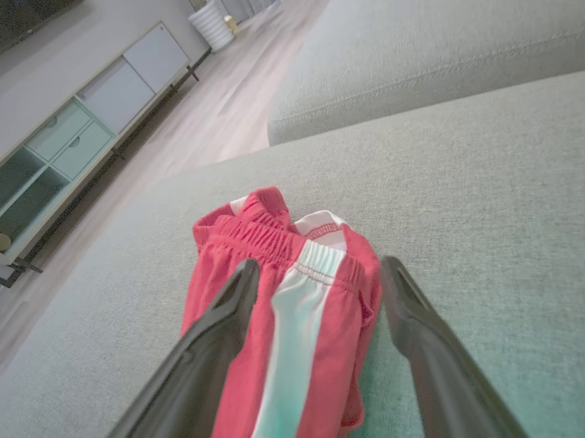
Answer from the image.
### Looking at this photo, would you say the spot at column 63, row 210 is nearer to the camera than the spot at column 390, row 160? (yes/no)
no

### Looking at this photo, would you say the spot at column 80, row 25 is nearer to the camera than the spot at column 533, row 378? (yes/no)
no

### Looking at this photo, would you say the spot at column 241, row 149 is nearer to the camera than the spot at column 464, row 16? (yes/no)
no

### If I'm looking through this camera, how far away is the spot at column 315, row 308? No need to be exact. Answer in a sentence.
Measured from the camera, the spot at column 315, row 308 is 13 cm away.

### Any idea how far the spot at column 241, row 149 is from the spot at column 80, row 25? No need to be exact. Answer in a sentence.
Between the spot at column 241, row 149 and the spot at column 80, row 25, the distance is 201 cm.

